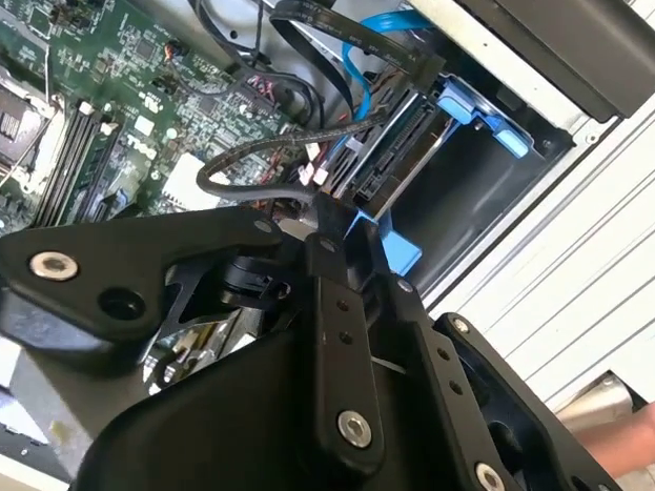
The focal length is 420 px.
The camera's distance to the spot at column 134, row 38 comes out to 31.2 cm.
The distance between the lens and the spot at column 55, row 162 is 35.6 cm.
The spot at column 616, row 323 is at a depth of 40.6 cm.
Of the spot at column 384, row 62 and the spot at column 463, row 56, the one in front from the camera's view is the spot at column 463, row 56.
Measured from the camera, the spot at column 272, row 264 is 11.1 cm away.
